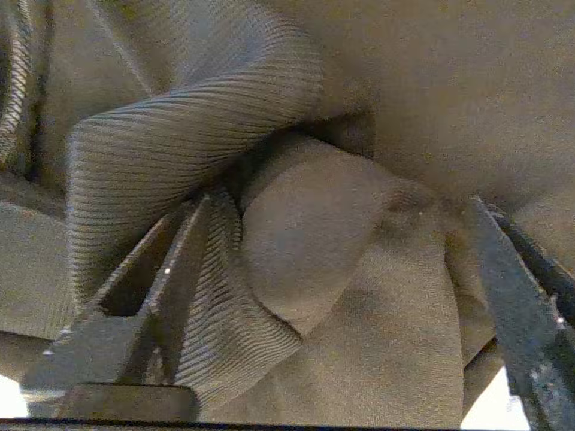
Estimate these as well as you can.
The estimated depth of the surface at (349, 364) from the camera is 13.9 centimetres.
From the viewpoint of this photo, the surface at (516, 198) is 15.1 centimetres away.
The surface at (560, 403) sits 6.8 centimetres from the camera.
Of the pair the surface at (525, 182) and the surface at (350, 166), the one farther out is the surface at (525, 182).
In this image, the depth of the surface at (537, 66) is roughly 14.3 centimetres.
